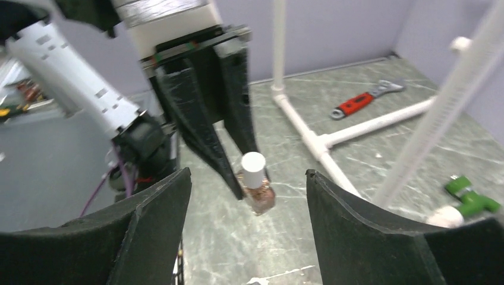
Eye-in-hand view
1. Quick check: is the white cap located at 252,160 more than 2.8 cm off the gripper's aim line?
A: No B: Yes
A
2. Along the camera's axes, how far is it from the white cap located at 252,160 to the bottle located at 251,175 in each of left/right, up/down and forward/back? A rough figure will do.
Left: 0 cm, down: 1 cm, back: 0 cm
